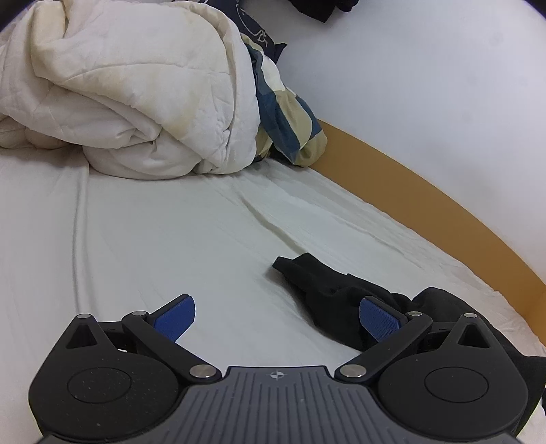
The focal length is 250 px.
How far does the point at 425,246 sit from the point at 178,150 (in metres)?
0.927

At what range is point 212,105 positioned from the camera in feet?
1.384

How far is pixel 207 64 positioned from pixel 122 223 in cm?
33.7

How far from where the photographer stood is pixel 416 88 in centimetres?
84.9

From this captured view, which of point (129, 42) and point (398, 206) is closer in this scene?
point (129, 42)

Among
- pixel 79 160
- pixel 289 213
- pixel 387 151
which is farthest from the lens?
pixel 387 151

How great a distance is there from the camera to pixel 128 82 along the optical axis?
270 mm

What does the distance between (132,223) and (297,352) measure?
25.8 cm

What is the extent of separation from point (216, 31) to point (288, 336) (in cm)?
62.0

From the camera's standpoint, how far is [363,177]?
1026 mm

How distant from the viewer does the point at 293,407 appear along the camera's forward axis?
4.6cm

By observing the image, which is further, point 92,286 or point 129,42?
point 129,42

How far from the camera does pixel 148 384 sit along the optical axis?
49mm

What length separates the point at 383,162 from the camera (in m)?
0.983

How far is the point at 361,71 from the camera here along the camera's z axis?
36.21 inches

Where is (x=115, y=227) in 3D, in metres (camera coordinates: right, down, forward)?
(-0.206, -0.007, 0.275)

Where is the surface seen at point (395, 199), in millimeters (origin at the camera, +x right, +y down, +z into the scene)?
(500, -145, 1000)

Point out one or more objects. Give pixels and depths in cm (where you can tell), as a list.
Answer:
- crumpled black garment [327,293]
- white bed sheet [153,239]: 29.3 cm
- bunched white quilt [119,95]: 27.1 cm
